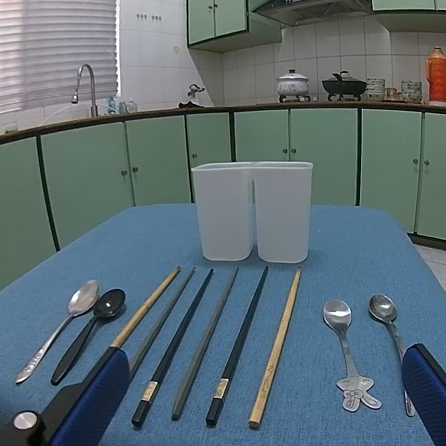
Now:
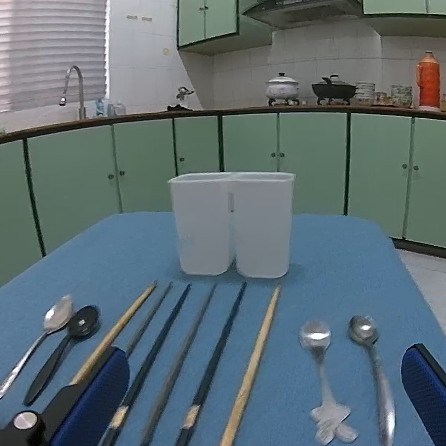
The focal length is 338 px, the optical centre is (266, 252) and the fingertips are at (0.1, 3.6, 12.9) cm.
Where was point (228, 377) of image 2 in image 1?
[255, 352]
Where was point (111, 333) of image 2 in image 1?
[137, 315]
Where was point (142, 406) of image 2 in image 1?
[171, 381]
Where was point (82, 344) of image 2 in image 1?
[109, 325]
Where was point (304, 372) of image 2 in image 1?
[328, 347]
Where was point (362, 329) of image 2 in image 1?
[381, 307]
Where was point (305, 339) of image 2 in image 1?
[327, 316]
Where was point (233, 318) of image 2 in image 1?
[257, 300]
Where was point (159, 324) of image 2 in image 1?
[184, 306]
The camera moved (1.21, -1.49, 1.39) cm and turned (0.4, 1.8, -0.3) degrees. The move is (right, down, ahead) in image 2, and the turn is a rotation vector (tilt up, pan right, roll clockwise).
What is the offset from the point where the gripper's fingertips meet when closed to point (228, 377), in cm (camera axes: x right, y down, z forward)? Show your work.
Same point in image 1: (255, 352)
Lens distortion: too large to triangulate
Depth by eye ~ 25.7 cm
Right of the camera ~ -3.0 cm
Down from the camera ~ 10.0 cm
From the fingertips = (right, down, depth) - fingertips = (-3.0, 10.0, 25.7) - (0.1, 3.6, 12.9) = (-3.1, 6.4, 12.8) cm
If I closed now, would that point be between the fingertips? no
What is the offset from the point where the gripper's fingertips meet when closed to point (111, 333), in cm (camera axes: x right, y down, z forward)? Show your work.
Same point in image 1: (137, 315)
Lens distortion: too large to triangulate
Depth by eye ~ 29.9 cm
Right of the camera ~ -15.1 cm
Down from the camera ~ 7.9 cm
From the fingertips = (right, down, depth) - fingertips = (-15.1, 7.9, 29.9) - (0.1, 3.6, 12.9) = (-15.2, 4.3, 17.0) cm
If I closed now, would that point be between the fingertips? no
